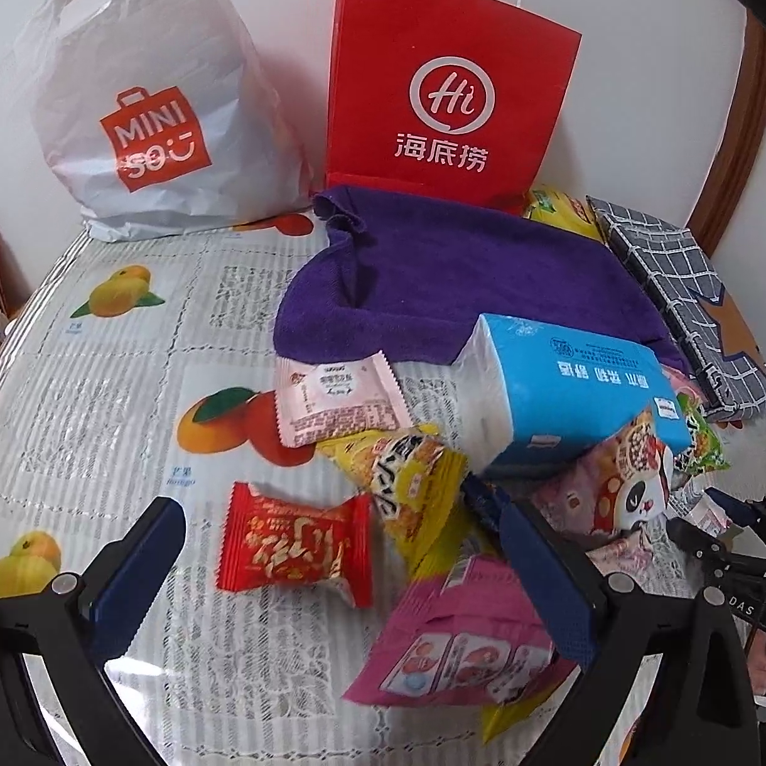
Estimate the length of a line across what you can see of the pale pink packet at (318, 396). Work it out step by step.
Real size ≈ 7.6 cm
Opposite edges: (276, 404), (397, 383)
Apparent size = √((397 − 276)² + (404 − 383)²) = 123 px
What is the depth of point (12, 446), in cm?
18.8
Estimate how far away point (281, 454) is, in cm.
21.2
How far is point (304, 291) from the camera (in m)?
0.244
